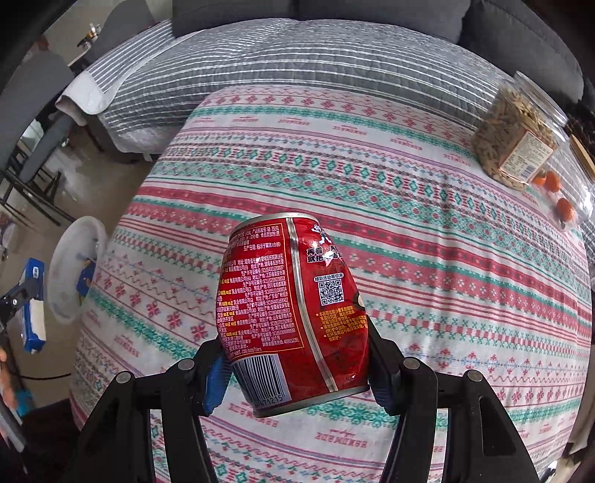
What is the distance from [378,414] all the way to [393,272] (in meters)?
0.12

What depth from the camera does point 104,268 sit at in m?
0.20

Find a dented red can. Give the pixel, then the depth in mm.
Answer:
(294,312), 85 mm

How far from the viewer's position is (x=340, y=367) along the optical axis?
7.5 cm

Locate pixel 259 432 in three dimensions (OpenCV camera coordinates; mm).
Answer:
(-30, 132, 138)

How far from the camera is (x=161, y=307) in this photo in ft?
0.59

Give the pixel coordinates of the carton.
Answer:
(34, 320)

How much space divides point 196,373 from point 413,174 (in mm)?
252

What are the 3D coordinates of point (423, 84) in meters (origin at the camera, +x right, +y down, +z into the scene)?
(0.187, -0.266, 0.231)

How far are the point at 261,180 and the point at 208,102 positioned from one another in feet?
0.72

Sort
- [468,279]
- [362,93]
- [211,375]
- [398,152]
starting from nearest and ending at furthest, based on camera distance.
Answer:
1. [211,375]
2. [468,279]
3. [398,152]
4. [362,93]

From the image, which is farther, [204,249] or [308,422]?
[204,249]

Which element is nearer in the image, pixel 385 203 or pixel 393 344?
pixel 393 344

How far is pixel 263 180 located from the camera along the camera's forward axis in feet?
0.73

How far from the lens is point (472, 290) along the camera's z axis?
6.35 inches

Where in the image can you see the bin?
(74, 268)

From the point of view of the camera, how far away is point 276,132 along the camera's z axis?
0.25 meters

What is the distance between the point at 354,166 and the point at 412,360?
7.89 inches

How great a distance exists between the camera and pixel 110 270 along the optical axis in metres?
0.20

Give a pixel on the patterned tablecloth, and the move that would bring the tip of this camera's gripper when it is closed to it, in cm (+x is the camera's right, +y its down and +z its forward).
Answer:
(428, 260), offset (11.1, -3.7, 4.9)

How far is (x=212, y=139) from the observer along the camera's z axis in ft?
0.84
